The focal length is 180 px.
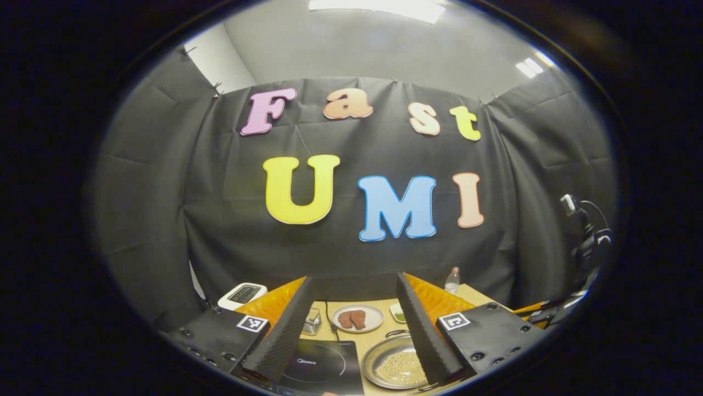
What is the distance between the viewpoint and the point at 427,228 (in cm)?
78.6

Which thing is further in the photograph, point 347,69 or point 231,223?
point 347,69

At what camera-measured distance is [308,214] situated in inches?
29.99

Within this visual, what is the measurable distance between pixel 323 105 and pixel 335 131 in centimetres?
21.6

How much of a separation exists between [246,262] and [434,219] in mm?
966

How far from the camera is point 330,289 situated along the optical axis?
2.468ft

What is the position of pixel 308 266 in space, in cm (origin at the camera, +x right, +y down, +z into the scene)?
(-20.3, 35.2, 75.1)

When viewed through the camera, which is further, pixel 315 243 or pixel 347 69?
pixel 347 69

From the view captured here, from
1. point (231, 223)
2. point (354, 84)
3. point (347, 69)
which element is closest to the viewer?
point (231, 223)

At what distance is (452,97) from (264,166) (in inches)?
50.92

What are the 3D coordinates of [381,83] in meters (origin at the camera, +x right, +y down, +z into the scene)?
(0.185, -0.826, 0.856)

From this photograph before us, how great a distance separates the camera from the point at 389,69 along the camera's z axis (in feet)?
5.602

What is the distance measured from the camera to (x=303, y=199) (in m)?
0.776

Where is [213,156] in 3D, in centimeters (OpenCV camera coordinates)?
(-78.9, -28.3, 74.5)

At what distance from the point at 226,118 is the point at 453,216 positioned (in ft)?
4.823

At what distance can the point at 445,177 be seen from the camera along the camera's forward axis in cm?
81.1

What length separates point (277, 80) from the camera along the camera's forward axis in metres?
1.955

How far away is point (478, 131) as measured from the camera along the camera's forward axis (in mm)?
850

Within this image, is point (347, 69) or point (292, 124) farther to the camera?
point (347, 69)

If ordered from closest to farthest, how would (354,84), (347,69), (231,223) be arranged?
(231,223)
(354,84)
(347,69)

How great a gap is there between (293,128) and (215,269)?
978mm

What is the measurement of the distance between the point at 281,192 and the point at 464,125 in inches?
45.31

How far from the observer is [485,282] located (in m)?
0.758
